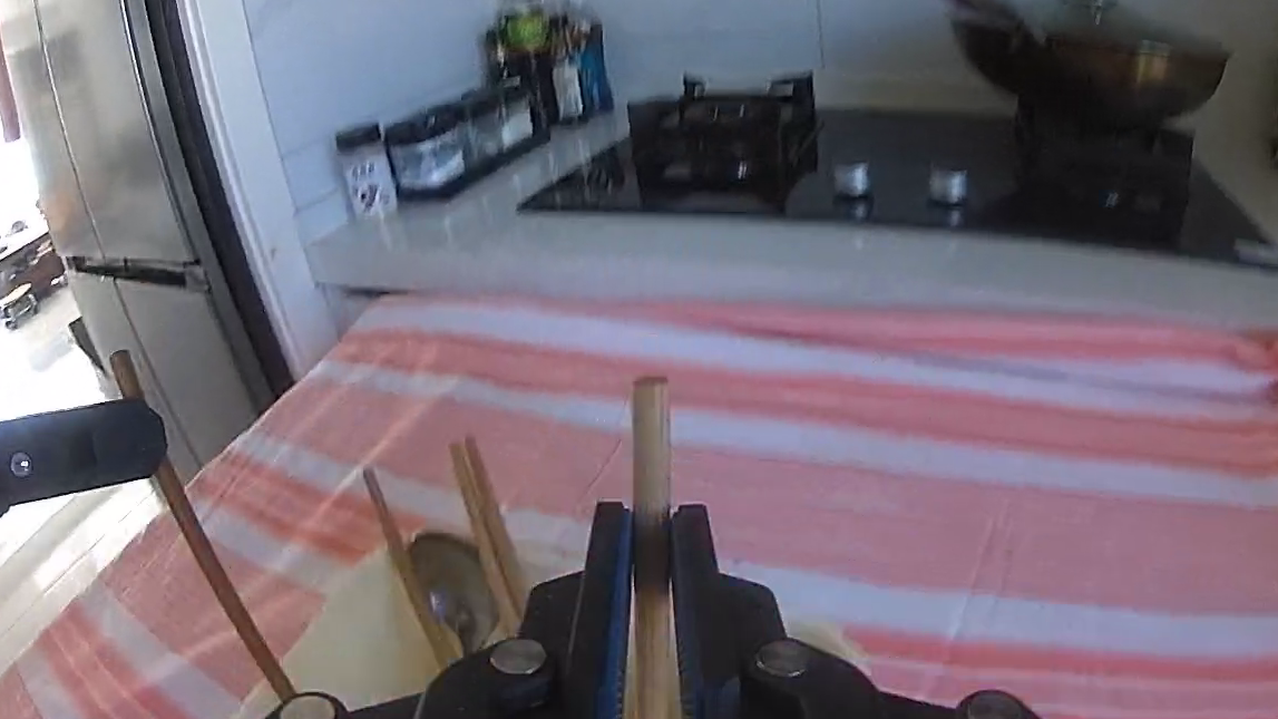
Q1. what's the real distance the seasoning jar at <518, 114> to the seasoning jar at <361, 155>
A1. 27.0 centimetres

